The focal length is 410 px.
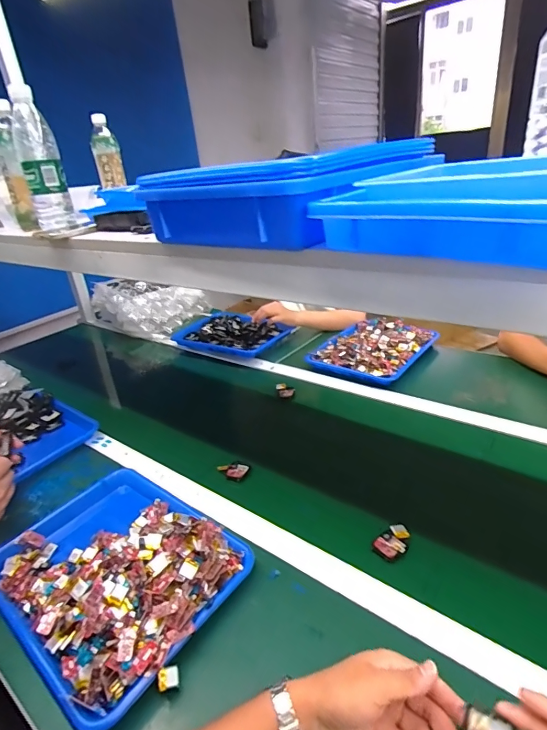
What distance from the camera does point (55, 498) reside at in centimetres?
72.3

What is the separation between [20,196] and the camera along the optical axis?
0.734 metres

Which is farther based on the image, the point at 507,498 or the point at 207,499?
the point at 507,498

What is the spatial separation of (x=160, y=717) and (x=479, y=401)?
0.709 meters

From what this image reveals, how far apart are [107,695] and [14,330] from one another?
1828 millimetres

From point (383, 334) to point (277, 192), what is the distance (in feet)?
2.546

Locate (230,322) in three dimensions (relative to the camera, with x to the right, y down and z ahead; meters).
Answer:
(-0.129, -0.128, 1.216)

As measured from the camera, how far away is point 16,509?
2.292 feet

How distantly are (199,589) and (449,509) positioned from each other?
0.946 m

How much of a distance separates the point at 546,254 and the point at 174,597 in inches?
19.58

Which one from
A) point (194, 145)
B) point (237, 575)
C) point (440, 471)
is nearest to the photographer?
point (237, 575)

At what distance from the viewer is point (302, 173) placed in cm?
35.5

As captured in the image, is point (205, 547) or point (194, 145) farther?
point (194, 145)

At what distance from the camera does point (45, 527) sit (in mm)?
640

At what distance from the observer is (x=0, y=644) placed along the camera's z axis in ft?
1.624

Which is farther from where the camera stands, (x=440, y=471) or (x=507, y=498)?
(x=440, y=471)

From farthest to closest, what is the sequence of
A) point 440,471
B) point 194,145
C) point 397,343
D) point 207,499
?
point 194,145 > point 440,471 > point 397,343 > point 207,499

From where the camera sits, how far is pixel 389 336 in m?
1.061

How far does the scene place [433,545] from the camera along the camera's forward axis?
21.42 inches

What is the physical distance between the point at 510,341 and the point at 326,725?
2.805ft

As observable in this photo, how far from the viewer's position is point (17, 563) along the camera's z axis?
59.1 cm

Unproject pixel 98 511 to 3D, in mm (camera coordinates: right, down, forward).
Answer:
(-294, 245, 693)

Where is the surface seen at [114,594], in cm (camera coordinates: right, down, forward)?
(-19.2, 27.5, 49.9)
